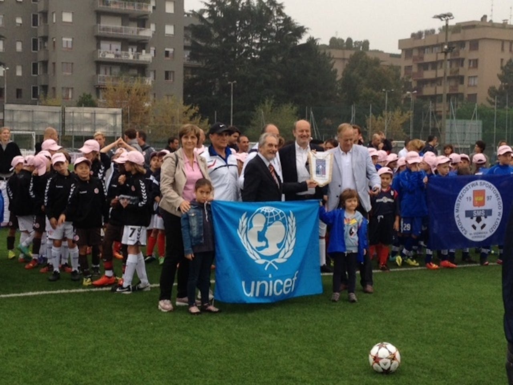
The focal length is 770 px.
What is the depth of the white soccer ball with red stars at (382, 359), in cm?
648.4
